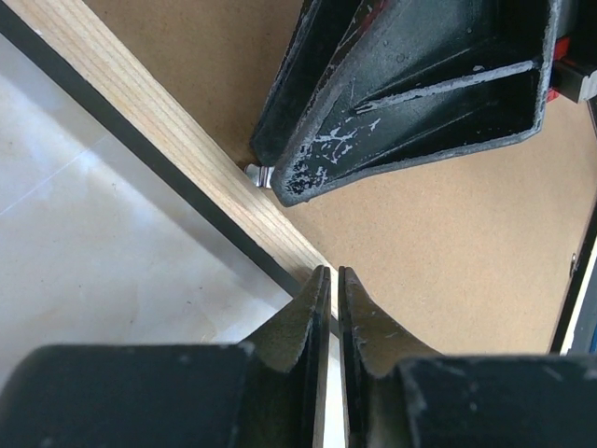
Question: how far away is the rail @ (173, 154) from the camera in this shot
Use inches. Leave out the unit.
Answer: 4.6

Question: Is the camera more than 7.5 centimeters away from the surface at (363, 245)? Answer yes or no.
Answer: Yes

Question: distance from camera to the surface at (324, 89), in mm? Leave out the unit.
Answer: 102

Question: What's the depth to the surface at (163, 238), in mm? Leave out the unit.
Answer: 139

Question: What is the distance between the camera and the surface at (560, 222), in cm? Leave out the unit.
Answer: 32.7

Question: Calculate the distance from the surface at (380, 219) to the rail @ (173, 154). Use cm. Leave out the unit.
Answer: 10.3

